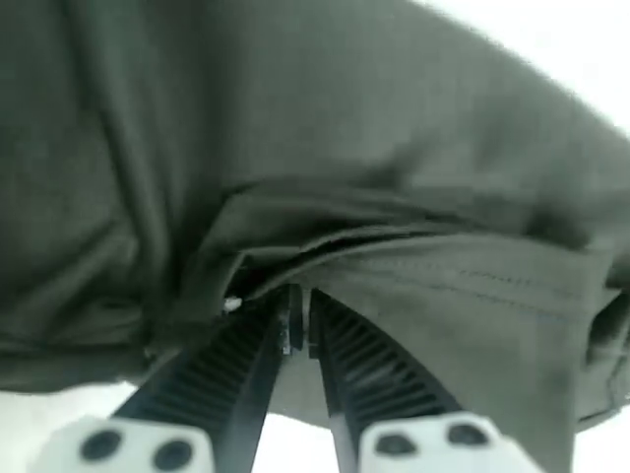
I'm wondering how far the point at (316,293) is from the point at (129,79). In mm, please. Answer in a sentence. It's about 78 millimeters.
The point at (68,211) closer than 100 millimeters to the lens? nope
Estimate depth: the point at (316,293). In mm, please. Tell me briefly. 132 millimeters, roughly.
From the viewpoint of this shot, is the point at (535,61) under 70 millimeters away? nope
